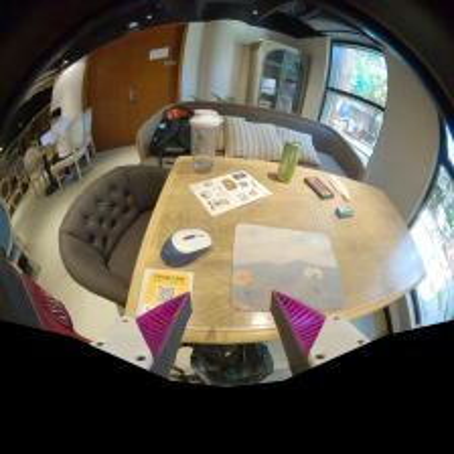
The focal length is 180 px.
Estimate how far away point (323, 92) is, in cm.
162.5
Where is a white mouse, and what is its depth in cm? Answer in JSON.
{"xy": [191, 240], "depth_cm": 35.5}
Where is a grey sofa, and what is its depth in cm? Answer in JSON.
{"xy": [106, 219], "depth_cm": 62.8}
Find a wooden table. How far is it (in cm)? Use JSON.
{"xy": [305, 213], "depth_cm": 49.1}
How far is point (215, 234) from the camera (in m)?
0.410
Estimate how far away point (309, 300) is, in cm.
30.5
